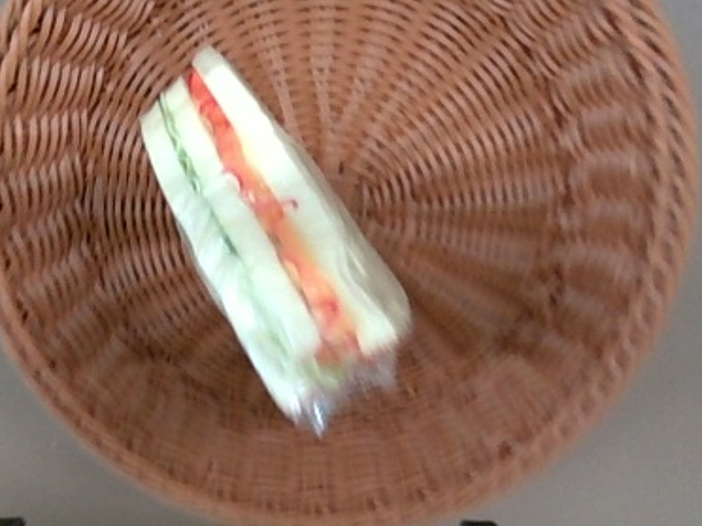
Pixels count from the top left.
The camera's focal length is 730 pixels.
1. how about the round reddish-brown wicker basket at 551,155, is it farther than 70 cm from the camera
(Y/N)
N
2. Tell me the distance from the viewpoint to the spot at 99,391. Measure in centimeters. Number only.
32.3
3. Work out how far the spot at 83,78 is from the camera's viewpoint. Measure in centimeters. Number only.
30.9
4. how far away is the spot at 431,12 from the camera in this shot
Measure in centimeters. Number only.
31.9
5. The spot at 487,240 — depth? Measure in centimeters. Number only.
34.3
